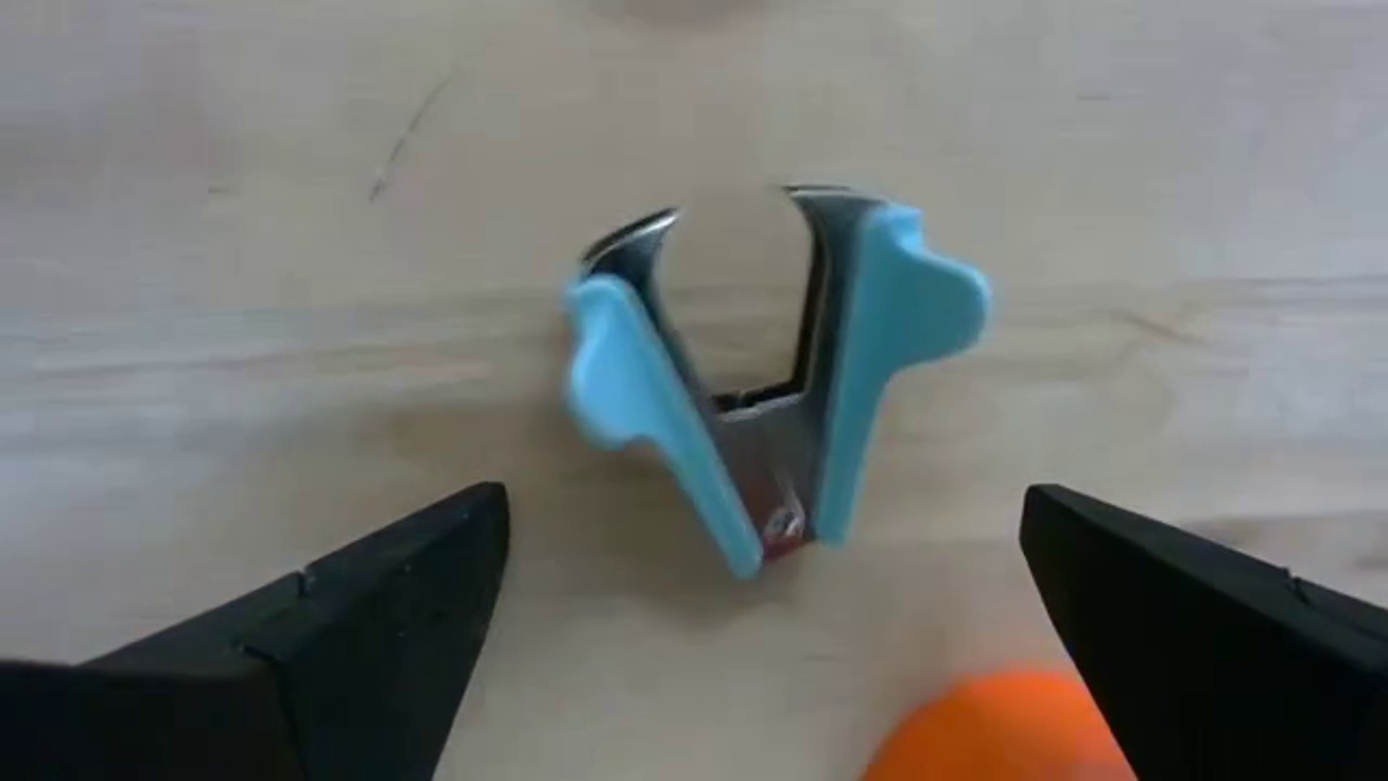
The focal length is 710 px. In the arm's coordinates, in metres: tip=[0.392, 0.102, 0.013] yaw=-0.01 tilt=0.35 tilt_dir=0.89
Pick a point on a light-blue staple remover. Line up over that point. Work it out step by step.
Light-blue staple remover: pixel (764, 447)
Going straight down, the gripper lands at: (764, 519)
Gap right in the image ≈ -0.003 m
Gap up in the image ≈ 0.012 m
Image right, in the arm's axes = (cos(yaw), sin(yaw)) = (cos(-0.01), sin(-0.01)) = (1.000, -0.010)
Image up, in the arm's axes = (-sin(yaw), cos(yaw)) = (0.010, 1.000)
Move = gap right · image right + gap up · image up = -0.003 · (1.000, -0.010) + 0.012 · (0.010, 1.000) = (-0.003, 0.012) m
Target = tip + move = (0.392, 0.102) + (-0.003, 0.012) = (0.389, 0.114) m
Distance to move = √((-0.003)² + 0.012²) = 0.012 m
Lined up before the move (within 0.02 m)? 0.012 < 0.02, so yes
